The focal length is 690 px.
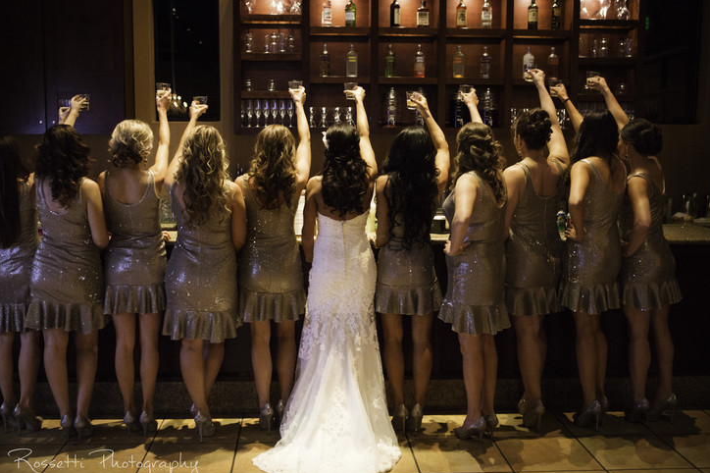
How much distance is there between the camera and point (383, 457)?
10.9 feet

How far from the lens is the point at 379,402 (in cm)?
344

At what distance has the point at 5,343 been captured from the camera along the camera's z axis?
145 inches

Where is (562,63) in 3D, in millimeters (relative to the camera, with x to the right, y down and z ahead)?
(1577, -1317, 5255)

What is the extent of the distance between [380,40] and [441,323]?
2.30 meters

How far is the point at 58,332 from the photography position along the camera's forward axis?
140 inches

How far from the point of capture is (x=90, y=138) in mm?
5414

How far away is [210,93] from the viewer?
18.0 feet

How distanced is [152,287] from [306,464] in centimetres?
121

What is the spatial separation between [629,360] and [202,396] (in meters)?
2.38

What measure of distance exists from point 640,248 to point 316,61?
8.88 ft

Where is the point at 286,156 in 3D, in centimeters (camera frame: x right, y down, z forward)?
(-34, -40, 342)

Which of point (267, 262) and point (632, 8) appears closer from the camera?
point (267, 262)

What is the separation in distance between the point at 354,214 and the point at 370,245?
265 mm

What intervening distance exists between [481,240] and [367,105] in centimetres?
194

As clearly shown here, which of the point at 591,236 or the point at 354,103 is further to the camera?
the point at 354,103

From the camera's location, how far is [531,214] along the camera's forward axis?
3.66 meters

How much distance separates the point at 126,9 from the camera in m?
5.02

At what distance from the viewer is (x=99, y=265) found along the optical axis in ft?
11.8

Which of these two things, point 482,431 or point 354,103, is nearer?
point 482,431

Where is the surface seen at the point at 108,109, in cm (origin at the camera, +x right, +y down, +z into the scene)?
(-179, -92, 494)
